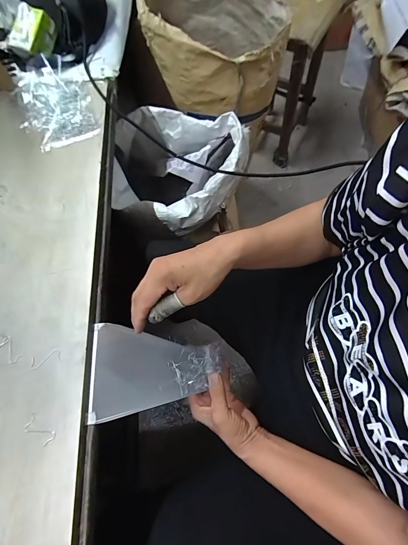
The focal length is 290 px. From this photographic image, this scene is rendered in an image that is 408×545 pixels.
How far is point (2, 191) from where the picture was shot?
46.8cm

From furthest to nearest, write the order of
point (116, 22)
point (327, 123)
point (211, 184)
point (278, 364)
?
1. point (327, 123)
2. point (116, 22)
3. point (211, 184)
4. point (278, 364)

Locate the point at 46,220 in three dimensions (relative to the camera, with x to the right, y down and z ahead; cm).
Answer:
(-22.4, -6.9, 43.6)

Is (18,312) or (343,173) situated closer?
(18,312)

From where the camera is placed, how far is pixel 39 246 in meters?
0.416

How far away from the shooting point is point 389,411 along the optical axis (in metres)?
0.230

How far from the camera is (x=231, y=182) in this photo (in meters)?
0.594

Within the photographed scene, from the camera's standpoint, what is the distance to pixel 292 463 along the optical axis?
13.48 inches

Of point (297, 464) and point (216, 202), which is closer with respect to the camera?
point (297, 464)

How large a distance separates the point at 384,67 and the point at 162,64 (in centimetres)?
79.7

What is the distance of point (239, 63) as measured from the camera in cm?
74.4

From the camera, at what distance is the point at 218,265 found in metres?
0.321

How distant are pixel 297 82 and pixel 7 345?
138.6 cm

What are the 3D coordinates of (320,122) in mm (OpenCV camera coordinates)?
(661, -813, 1704)

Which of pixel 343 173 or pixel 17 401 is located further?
pixel 343 173

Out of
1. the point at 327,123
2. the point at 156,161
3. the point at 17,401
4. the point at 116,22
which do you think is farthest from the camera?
the point at 327,123

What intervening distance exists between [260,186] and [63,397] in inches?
52.03

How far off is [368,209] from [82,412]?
1.188 feet

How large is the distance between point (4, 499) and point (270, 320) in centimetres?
41.0

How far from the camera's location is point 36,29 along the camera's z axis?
571 mm

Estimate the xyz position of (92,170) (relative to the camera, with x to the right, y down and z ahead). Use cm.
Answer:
(-17.0, -15.1, 47.5)

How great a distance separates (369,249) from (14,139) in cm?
56.3

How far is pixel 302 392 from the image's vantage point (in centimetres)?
43.2
